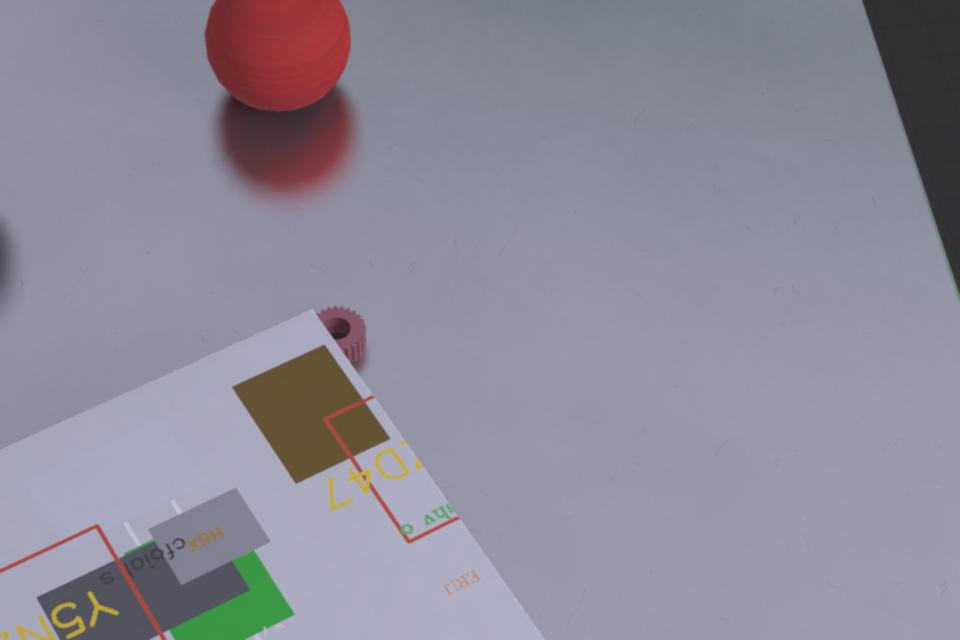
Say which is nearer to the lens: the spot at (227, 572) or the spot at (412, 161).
From the camera's viewpoint, the closer of the spot at (227, 572) and the spot at (412, 161) is the spot at (227, 572).
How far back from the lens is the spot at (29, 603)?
The camera is separated from the spot at (29, 603) by 84.7 cm.
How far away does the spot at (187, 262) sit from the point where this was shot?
The spot at (187, 262) is at a depth of 101.9 cm.
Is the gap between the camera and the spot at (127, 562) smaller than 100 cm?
Yep
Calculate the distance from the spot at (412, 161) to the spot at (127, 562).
From the spot at (412, 161) to the spot at (127, 562) it is 27.1 cm.
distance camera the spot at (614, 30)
Along the camera's viewing axis, the spot at (614, 30) is 110.8 cm out.
